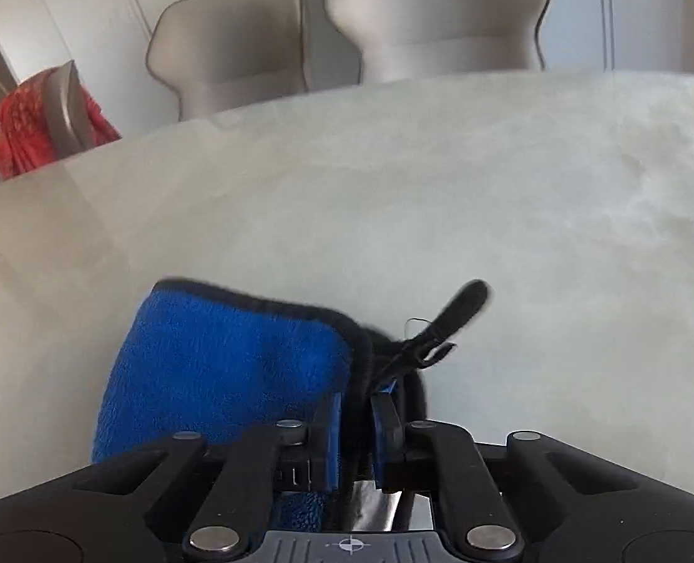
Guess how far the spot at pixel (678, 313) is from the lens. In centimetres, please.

17.4

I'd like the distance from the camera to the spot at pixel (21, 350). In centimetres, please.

29.9

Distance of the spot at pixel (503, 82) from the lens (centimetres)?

38.1

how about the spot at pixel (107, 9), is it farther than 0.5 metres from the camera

yes

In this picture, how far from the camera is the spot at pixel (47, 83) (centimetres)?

97.7

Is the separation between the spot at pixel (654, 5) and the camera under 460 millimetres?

no

